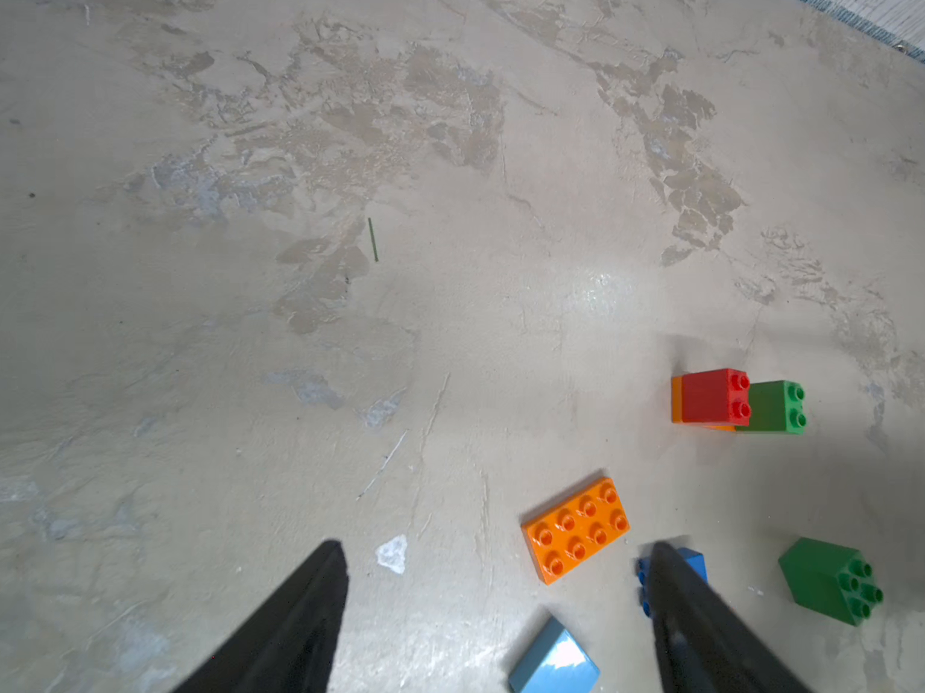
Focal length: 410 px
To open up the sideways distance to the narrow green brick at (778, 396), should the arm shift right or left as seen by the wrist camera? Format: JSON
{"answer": "left"}
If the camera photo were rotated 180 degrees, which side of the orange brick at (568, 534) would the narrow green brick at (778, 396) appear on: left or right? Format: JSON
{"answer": "left"}
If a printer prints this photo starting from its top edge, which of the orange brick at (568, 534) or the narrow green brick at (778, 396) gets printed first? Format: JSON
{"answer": "the narrow green brick"}
